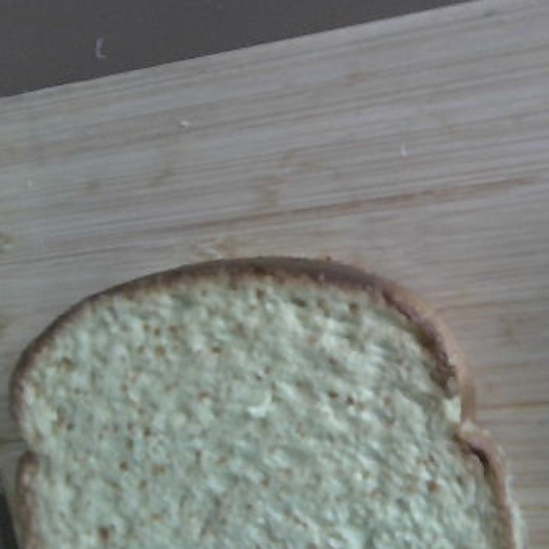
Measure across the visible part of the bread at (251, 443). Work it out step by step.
Actual size ≈ 10.3 cm
Endpoints: (27, 443), (492, 443)
Size in pixels = 492 − 27 = 465 px
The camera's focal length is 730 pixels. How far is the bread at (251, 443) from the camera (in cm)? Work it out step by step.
Depth = focal length × actual size ÷ size in pixels = 730 × 10.3 ÷ 465 = 16.2 cm
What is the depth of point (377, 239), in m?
0.157
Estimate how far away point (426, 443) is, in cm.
14.3
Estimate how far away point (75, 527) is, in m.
0.163
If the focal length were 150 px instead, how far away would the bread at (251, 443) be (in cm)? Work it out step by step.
Depth = focal length × actual size ÷ size in pixels = 150 × 10.3 ÷ 465 = 3.3 cm
